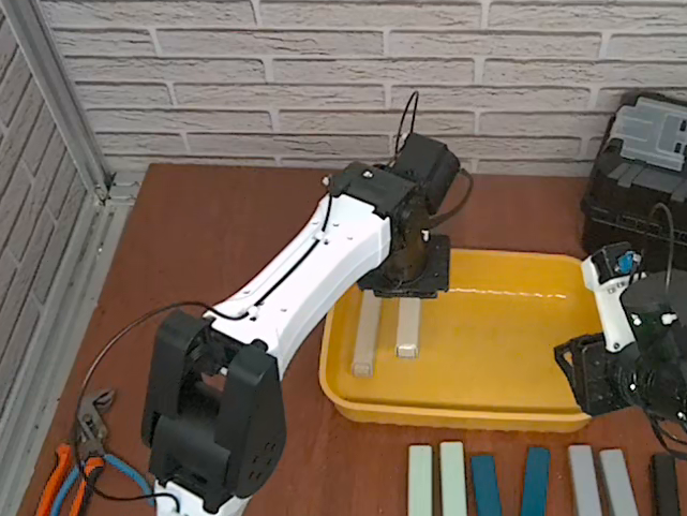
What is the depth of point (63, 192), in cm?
117.7
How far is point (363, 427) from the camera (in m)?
0.961
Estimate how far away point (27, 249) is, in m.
1.061
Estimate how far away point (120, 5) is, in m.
1.041
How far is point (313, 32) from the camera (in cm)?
107.8
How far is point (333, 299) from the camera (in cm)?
63.4
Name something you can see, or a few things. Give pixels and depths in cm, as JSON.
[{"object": "black folding pruner", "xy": [665, 469], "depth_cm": 90.1}, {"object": "blue handled pliers", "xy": [89, 425], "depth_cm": 94.6}]
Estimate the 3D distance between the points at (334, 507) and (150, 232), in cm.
53.7
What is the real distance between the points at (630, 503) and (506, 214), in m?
0.481
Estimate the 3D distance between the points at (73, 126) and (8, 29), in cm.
17.2
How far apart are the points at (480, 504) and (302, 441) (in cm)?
23.3
